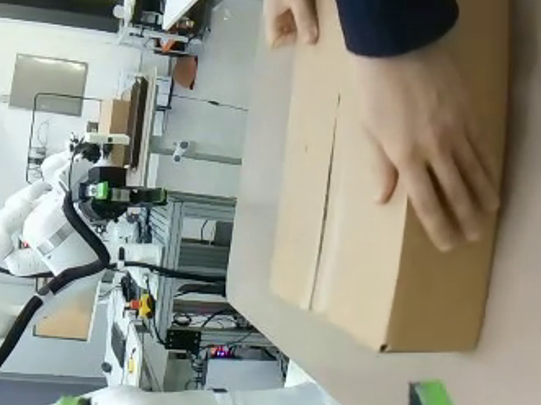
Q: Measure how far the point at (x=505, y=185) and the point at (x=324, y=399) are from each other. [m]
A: approximately 0.613 m
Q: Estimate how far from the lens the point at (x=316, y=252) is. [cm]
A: approximately 57.7 cm
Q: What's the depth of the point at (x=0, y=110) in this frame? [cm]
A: approximately 477.1 cm
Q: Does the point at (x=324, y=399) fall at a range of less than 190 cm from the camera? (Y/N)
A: Y
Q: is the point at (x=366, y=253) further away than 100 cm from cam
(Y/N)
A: N
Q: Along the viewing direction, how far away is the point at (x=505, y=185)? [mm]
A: approximately 474 mm
